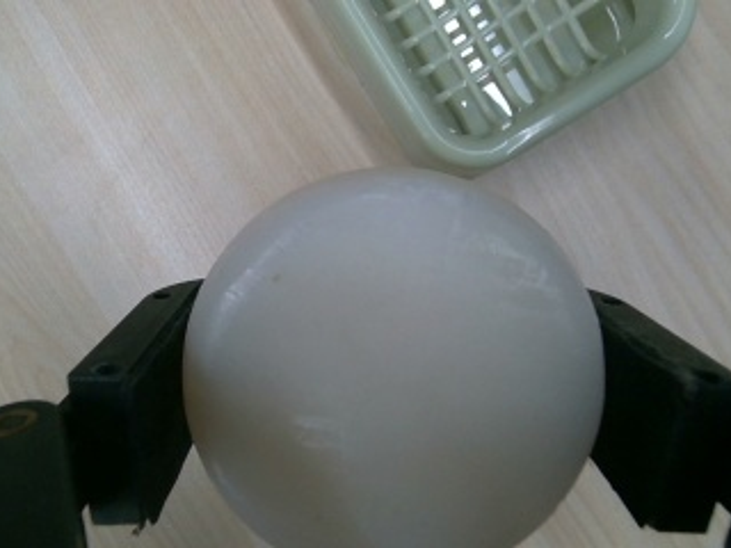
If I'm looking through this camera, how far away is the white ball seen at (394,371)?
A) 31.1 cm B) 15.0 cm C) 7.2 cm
C) 7.2 cm
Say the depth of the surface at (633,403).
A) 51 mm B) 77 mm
B) 77 mm
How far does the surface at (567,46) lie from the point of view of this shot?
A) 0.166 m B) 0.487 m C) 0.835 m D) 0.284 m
A) 0.166 m
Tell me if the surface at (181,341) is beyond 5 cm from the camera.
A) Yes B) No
A) Yes
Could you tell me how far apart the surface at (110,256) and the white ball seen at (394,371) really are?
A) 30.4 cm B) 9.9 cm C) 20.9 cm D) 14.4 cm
D) 14.4 cm
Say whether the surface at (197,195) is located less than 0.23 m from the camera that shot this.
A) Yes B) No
A) Yes
